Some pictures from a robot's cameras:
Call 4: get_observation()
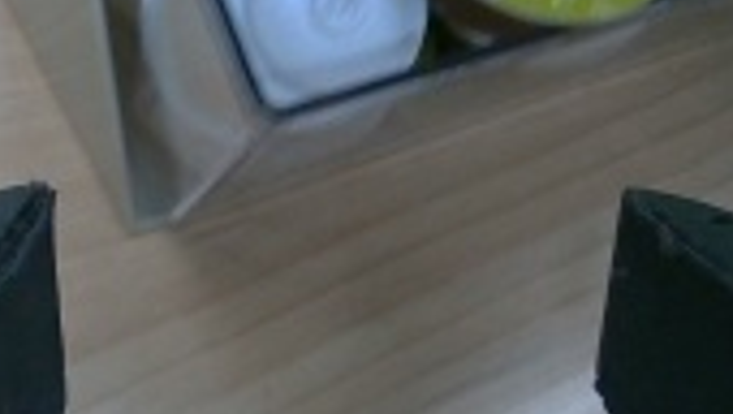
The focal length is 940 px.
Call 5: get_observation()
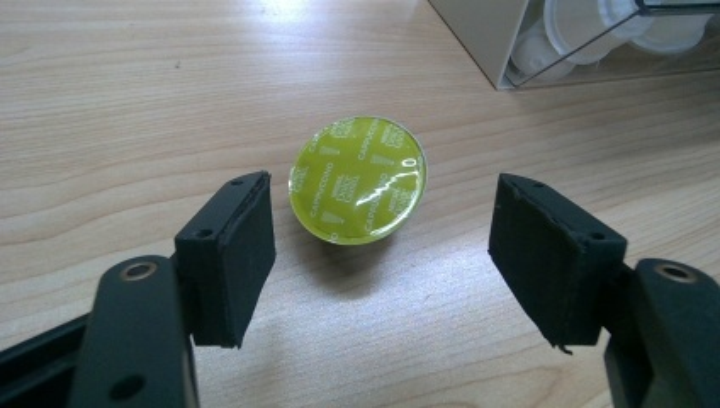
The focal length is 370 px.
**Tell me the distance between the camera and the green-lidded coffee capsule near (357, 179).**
13.1 cm.

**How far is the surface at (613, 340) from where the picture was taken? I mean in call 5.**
7.0 cm.

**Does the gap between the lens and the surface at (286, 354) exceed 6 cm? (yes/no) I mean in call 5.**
Yes.

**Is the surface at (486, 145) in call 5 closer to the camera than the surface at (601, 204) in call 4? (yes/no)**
Yes.

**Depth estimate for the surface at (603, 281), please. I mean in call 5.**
7.4 cm.

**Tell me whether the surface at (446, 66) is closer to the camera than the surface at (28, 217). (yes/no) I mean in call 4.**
No.

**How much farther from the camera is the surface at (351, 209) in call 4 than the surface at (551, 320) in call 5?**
14.6 cm.

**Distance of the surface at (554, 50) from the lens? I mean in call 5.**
20.4 cm.

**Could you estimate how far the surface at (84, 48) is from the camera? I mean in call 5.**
20.7 cm.

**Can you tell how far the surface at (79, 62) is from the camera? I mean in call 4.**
20.2 cm.

